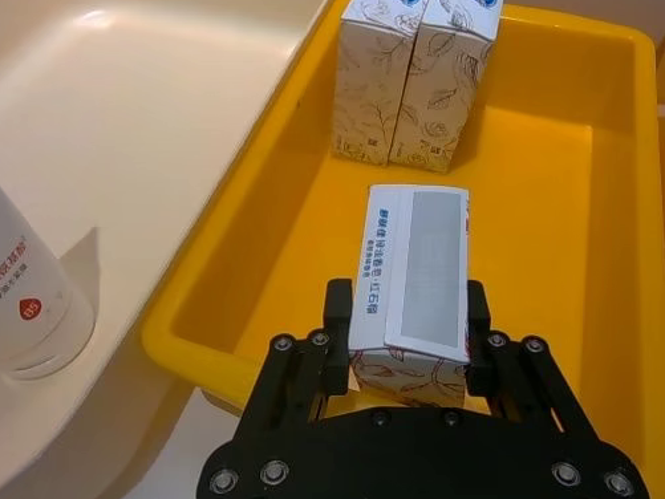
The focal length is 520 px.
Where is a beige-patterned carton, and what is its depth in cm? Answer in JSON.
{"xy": [380, 19], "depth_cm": 23.7}
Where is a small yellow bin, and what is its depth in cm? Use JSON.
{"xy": [558, 155], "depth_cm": 32.1}
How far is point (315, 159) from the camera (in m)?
0.299
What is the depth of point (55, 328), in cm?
22.8
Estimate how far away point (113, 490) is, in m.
0.211
